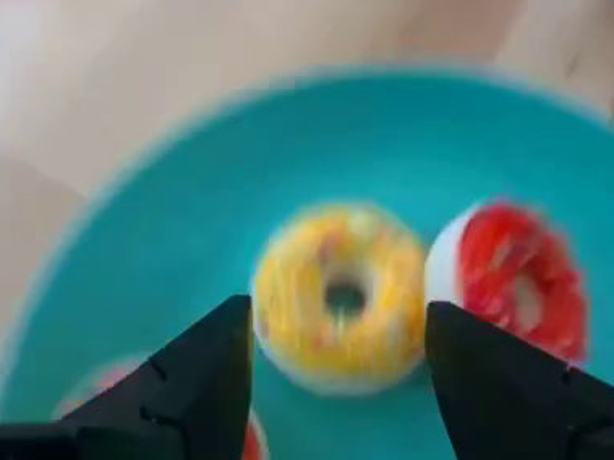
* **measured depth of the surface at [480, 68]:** 7.6in.
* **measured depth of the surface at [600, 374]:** 5.7in.
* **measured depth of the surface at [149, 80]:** 7.2in.
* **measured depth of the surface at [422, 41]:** 7.8in.
